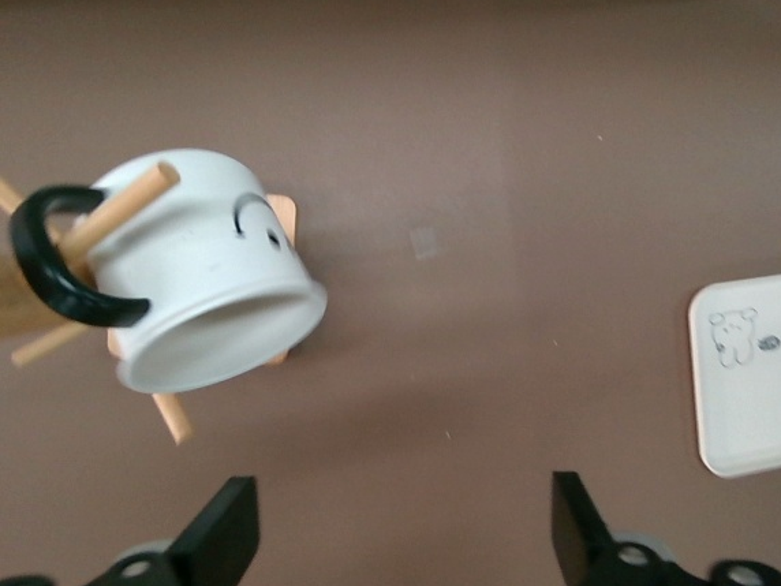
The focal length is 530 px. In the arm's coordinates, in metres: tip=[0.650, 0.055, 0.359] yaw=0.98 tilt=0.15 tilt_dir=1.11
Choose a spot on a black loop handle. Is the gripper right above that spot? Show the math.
Black loop handle: at (52, 282)
Where the gripper would land: (377, 328)
Error right in the image ≈ -0.115 m
Error up in the image ≈ 0.066 m
Image right, in the arm's axes = (cos(yaw), sin(yaw)) = (cos(0.98), sin(0.98)) = (0.557, 0.830)
Image up, in the arm's axes = (-sin(yaw), cos(yaw)) = (-0.830, 0.557)
Move = error right × image right + error up × image up = -0.115 × (0.557, 0.830) + 0.066 × (-0.830, 0.557) = (-0.119, -0.059) m
Goal = tip + move = (0.650, 0.055) + (-0.119, -0.059) = (0.531, -0.004) m
Length of the move = √((-0.119)² + (-0.059)²) = 0.133 m
Lined up (within 0.02 m)? 0.133 ≥ 0.02, so no
